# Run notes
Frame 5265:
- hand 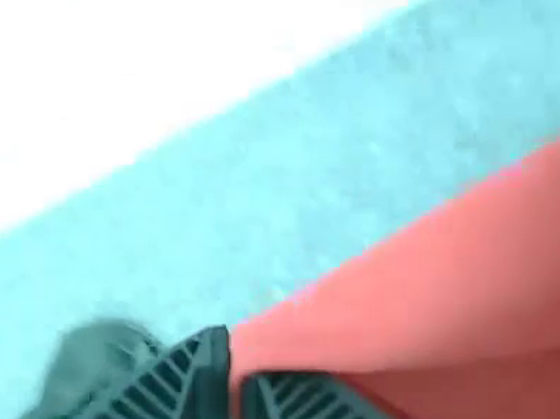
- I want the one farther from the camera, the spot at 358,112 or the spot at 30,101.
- the spot at 30,101
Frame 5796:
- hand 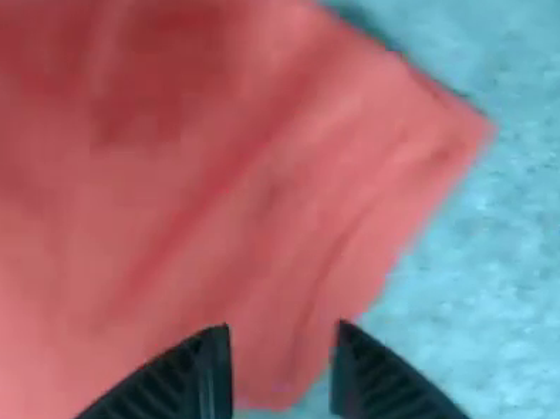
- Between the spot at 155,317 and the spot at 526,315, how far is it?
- about 10.1 centimetres
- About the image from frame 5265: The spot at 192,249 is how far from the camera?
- about 39.9 centimetres
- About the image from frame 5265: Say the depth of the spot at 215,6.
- about 44.7 centimetres
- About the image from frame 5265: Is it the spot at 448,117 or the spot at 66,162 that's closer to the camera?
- the spot at 448,117
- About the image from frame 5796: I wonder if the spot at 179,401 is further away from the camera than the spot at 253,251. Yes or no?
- no
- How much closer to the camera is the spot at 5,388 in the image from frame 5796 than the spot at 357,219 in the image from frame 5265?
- 18.1 centimetres
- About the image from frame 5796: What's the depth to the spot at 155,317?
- about 17.5 centimetres
